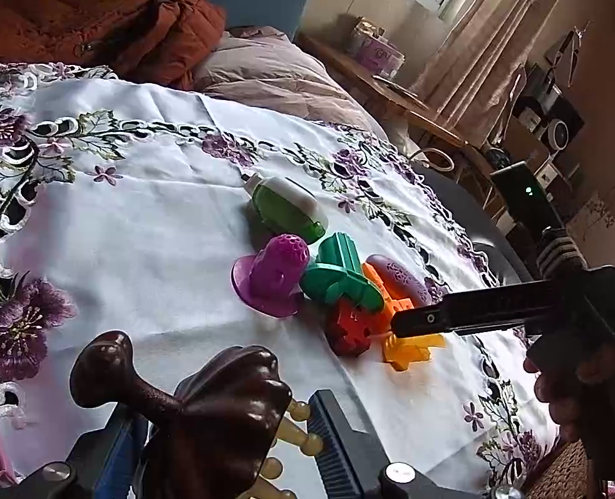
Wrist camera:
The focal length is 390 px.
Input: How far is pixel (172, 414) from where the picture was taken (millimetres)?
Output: 89 mm
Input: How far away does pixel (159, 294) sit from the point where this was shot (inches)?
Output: 8.5 in
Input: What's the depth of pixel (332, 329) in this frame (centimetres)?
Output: 26.4 cm
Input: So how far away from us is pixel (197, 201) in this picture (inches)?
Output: 11.8 in
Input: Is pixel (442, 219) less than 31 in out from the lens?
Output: yes
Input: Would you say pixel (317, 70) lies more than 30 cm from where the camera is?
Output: yes
